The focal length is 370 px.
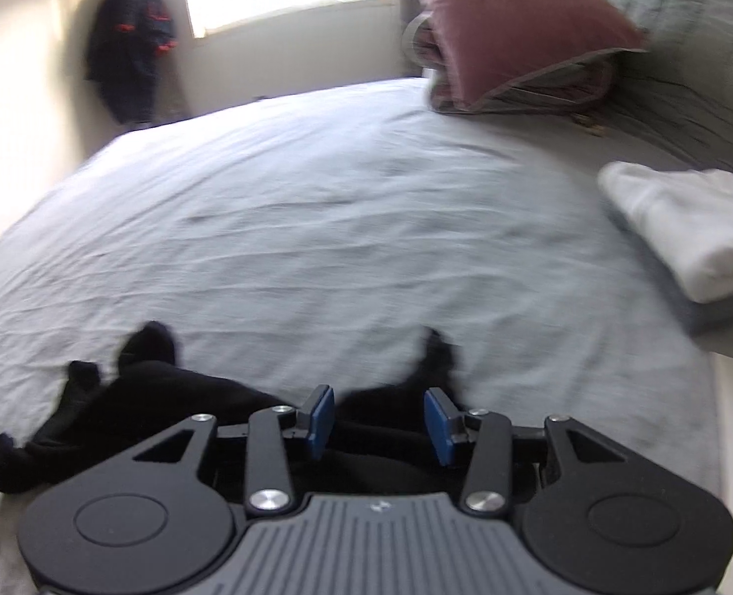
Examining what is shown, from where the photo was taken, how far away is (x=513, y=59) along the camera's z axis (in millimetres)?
539

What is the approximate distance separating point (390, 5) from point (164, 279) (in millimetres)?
2316

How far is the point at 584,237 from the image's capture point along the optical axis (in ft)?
1.118

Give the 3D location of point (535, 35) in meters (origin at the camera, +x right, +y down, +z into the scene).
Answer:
(0.298, -0.473, 0.486)

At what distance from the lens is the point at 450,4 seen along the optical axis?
0.564 metres

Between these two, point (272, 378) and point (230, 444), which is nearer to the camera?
point (230, 444)

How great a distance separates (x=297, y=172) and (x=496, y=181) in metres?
0.317

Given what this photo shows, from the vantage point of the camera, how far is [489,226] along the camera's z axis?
0.377 meters

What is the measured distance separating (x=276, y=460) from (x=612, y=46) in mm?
745

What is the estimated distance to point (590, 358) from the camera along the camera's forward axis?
233 millimetres

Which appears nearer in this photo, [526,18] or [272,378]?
[272,378]

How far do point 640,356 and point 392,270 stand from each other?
231mm

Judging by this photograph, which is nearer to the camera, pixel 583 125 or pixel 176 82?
pixel 583 125

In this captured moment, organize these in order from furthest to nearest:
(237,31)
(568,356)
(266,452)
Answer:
(237,31), (568,356), (266,452)

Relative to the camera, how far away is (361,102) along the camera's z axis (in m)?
0.979

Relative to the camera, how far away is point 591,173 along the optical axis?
1.464 feet

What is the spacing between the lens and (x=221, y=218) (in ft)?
1.621

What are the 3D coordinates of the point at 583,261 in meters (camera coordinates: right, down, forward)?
(0.212, -0.037, 0.316)

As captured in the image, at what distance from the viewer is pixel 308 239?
0.408m

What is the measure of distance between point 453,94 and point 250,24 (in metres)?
2.002

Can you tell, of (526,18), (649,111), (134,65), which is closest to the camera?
(526,18)

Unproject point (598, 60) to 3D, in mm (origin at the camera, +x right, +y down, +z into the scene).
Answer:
(529, -557, 594)

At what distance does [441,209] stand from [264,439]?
0.379 meters
